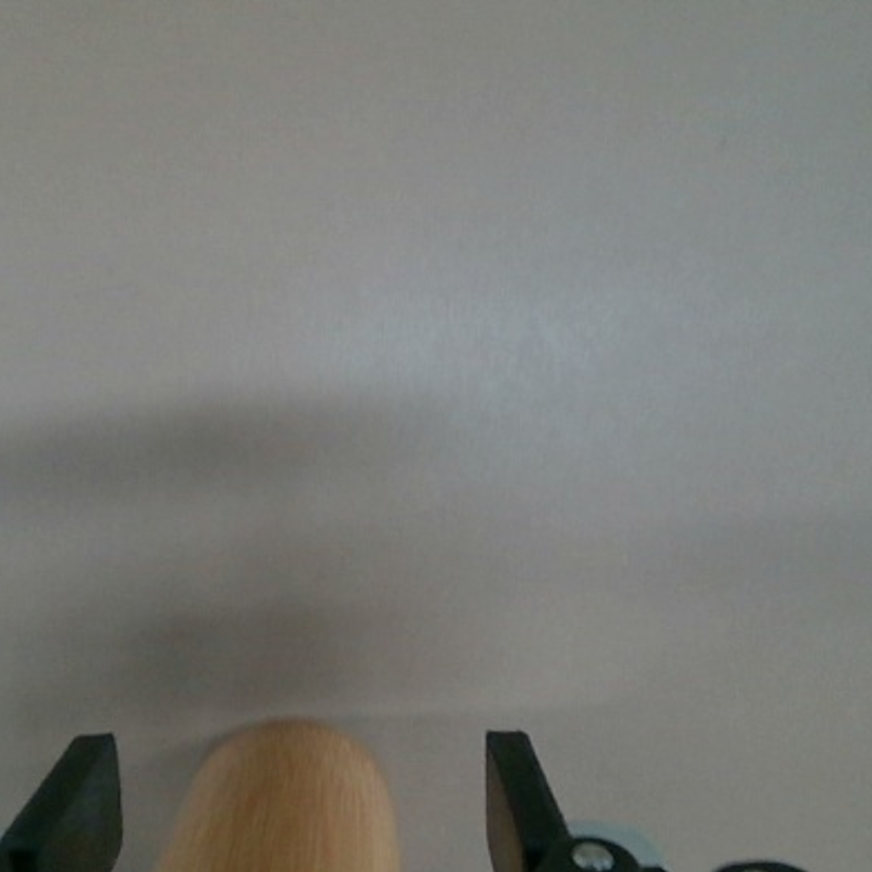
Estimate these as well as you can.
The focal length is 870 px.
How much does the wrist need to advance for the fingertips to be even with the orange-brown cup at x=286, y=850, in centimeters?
~6.8 centimeters
